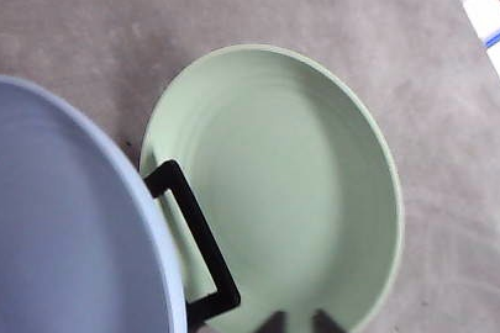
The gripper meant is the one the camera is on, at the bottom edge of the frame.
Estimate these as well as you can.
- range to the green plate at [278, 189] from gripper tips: 24.0 centimetres
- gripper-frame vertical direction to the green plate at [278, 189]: down
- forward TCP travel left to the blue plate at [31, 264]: 15.4 centimetres
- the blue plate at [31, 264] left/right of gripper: left
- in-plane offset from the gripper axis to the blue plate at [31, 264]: left 14.1 centimetres, then down 5.7 centimetres
